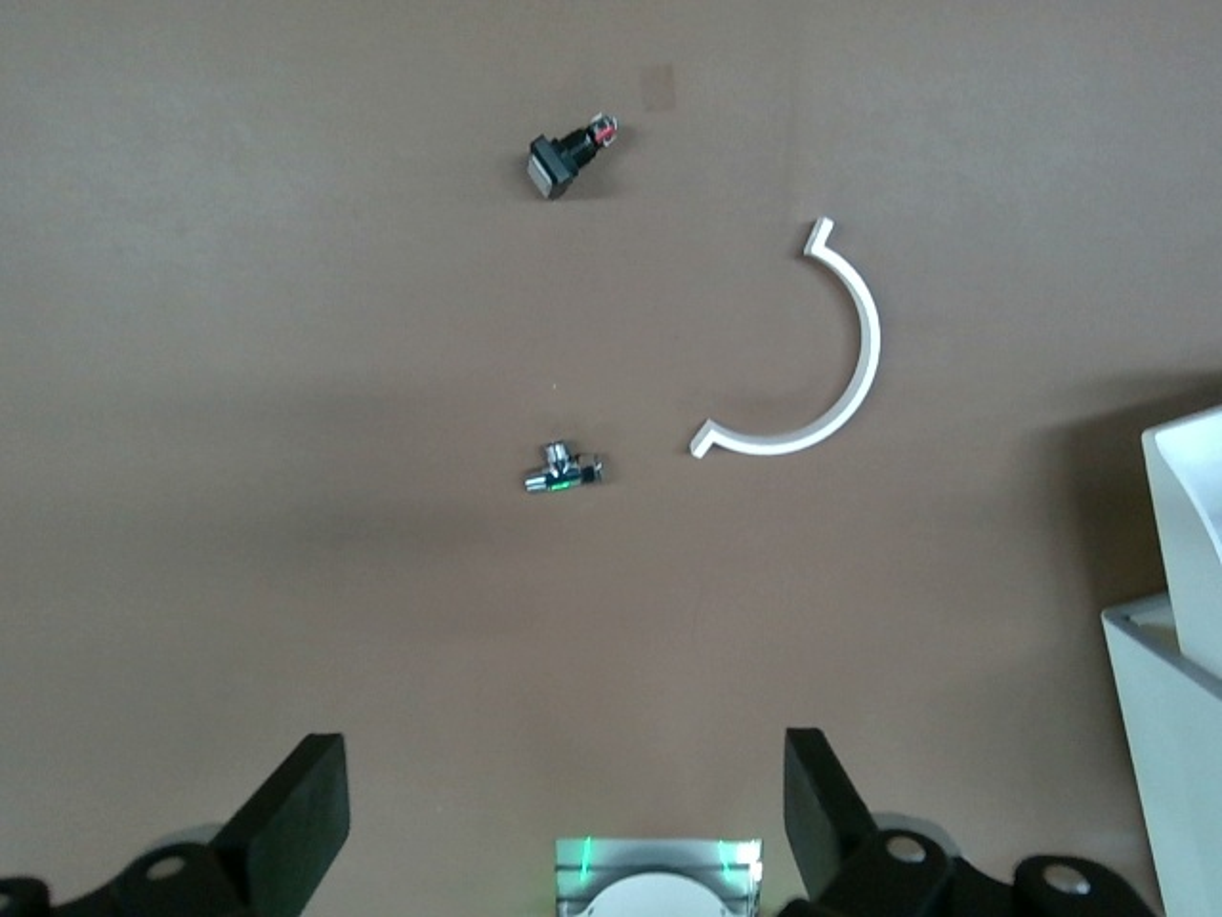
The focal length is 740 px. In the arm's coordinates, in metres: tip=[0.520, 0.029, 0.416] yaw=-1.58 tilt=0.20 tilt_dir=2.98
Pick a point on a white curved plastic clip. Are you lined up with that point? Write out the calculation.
White curved plastic clip: pixel (715, 434)
Spot straight below the gripper: (619, 392)
Offset right in the picture: about 0.073 m
Offset up in the picture: about -0.030 m
Picture right, in the arm's axes = (cos(yaw), sin(yaw)) = (cos(-1.58), sin(-1.58)) = (-0.009, -1.000)
Picture up, in the arm's axes = (-sin(yaw), cos(yaw)) = (1.000, -0.009)
Move = offset right * picture right + offset up * picture up = 0.073 * (-0.009, -1.000) + (-0.030) * (1.000, -0.009) = (-0.031, -0.073) m
Target = tip + move = (0.520, 0.029) + (-0.031, -0.073) = (0.489, -0.044) m
Distance to move = sqrt((-0.031)^2 + (-0.073)^2) = 0.079 m
Lined up (within 0.02 m)? 0.079 >= 0.02, so no
